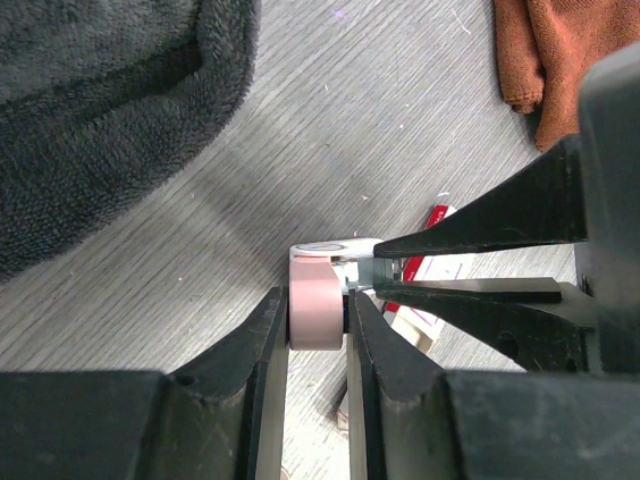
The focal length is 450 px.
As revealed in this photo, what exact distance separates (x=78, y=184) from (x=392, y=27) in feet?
0.59

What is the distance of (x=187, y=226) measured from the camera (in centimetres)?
17.2

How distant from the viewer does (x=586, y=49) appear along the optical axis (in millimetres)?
268

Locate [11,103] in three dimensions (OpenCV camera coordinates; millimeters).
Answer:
(-64, -28, 93)

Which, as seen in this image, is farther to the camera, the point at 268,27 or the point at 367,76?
the point at 367,76

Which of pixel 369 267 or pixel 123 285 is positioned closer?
pixel 123 285

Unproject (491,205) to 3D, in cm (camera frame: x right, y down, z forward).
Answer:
(5.0, -1.0, 13.0)

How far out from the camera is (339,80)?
0.21 meters

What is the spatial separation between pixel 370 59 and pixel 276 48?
0.05 meters

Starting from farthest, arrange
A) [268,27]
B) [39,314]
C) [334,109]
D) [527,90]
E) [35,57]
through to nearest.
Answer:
[527,90]
[334,109]
[268,27]
[39,314]
[35,57]

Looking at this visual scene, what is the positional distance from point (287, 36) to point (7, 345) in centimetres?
15.6

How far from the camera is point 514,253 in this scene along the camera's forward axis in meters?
0.31

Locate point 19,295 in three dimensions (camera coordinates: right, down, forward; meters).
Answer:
(-0.097, 0.018, 0.142)

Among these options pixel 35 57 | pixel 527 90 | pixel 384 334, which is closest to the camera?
pixel 35 57

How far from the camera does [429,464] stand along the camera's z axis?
1.94 inches

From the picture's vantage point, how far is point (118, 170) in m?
0.10

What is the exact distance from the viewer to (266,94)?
0.611 ft

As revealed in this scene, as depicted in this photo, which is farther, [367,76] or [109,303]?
[367,76]

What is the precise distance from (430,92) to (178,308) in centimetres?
17.3

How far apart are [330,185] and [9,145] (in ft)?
0.44

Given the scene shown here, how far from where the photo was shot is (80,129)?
0.10 meters

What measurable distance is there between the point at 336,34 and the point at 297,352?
0.486 ft

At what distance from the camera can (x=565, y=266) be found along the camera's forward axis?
0.36 m
